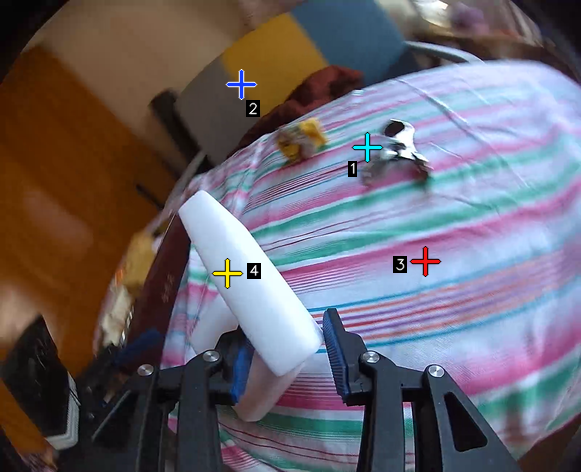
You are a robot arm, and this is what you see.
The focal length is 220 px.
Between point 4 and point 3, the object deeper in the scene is point 3.
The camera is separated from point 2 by 0.763 m.
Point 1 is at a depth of 0.234 m.
